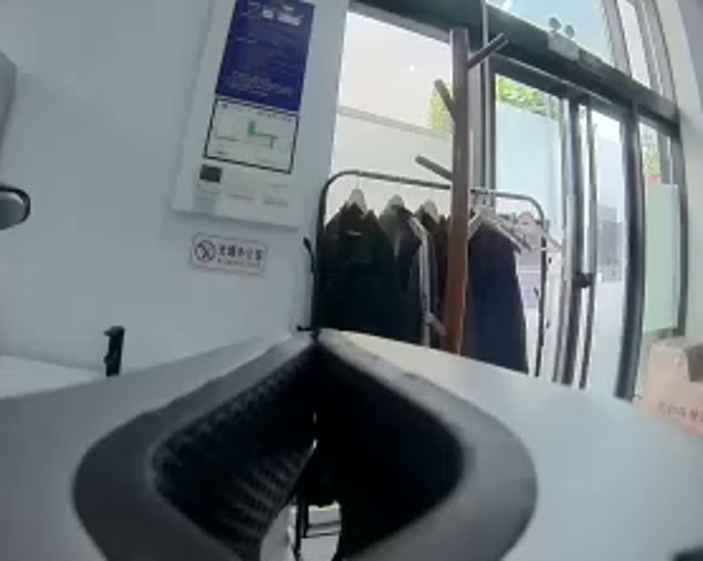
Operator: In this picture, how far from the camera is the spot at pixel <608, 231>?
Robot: 248cm
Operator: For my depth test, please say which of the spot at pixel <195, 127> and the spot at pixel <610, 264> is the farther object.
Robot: the spot at pixel <610, 264>
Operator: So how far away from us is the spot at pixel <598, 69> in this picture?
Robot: 223cm
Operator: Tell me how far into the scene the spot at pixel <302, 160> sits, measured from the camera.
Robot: 123cm
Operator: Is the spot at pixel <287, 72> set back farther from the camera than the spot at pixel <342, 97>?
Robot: no
